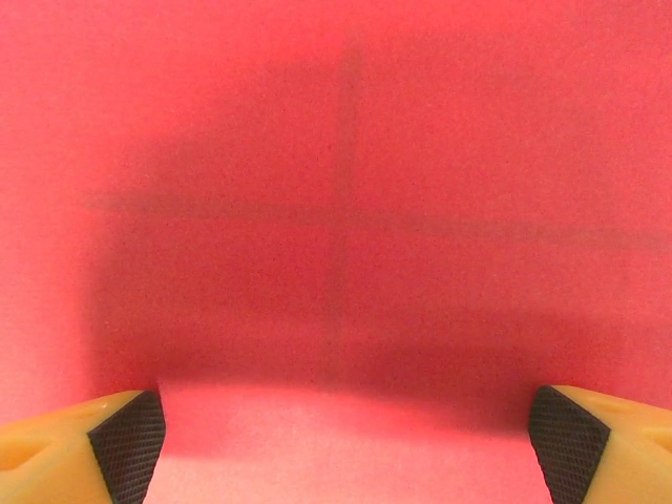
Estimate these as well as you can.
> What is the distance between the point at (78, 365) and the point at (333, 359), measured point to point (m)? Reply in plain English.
From the point at (78, 365) to the point at (333, 359) it is 0.057 meters.
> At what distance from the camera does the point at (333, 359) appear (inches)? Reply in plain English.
From where the picture was taken, the point at (333, 359) is about 3.5 inches away.
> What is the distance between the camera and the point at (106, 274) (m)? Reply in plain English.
The point at (106, 274) is at a depth of 0.086 meters.
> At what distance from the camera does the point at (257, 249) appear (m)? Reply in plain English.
The depth of the point at (257, 249) is 0.085 meters.
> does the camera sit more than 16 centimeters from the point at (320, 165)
No.
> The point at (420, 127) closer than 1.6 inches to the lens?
No.
